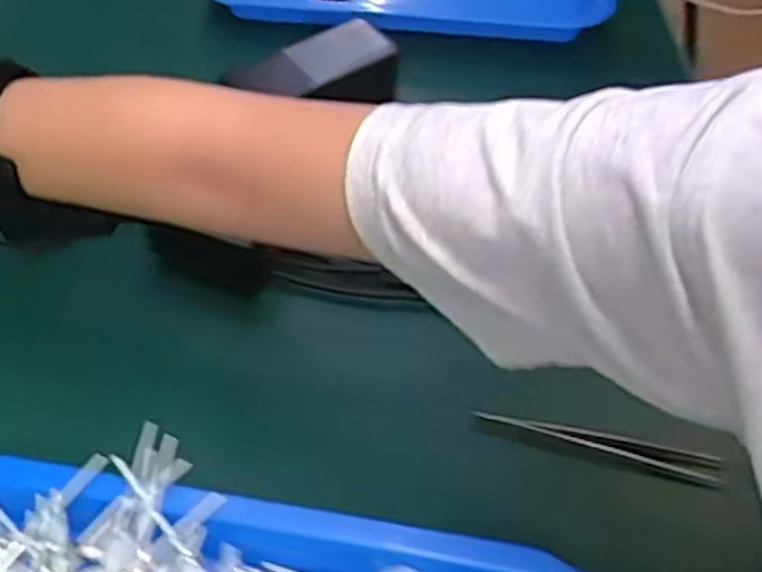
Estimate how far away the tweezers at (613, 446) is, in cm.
44.7
